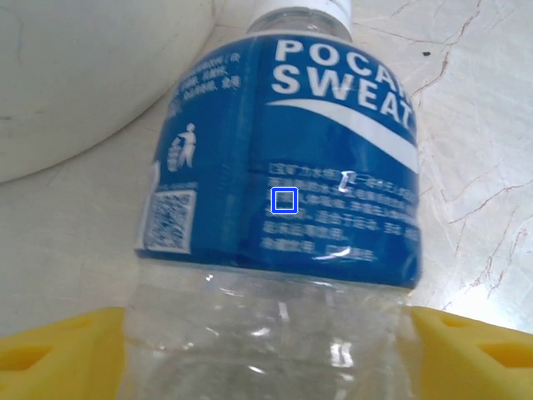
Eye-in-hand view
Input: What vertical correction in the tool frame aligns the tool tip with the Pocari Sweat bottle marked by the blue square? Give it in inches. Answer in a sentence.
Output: Jog 1.8 inches up.
